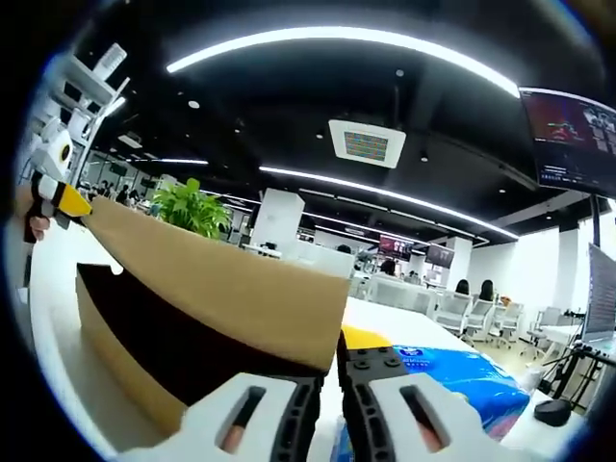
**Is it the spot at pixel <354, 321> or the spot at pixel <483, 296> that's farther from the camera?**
It would be the spot at pixel <483, 296>.

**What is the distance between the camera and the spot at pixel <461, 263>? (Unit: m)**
Estimated at 4.63 m.

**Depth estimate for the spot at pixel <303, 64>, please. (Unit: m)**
It's 1.58 m away.

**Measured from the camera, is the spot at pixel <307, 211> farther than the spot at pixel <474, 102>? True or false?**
true

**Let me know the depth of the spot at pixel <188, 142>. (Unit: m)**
Roughly 3.55 m from the viewpoint.

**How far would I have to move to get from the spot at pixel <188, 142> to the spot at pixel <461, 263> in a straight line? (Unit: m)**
They're about 7.59 m apart.

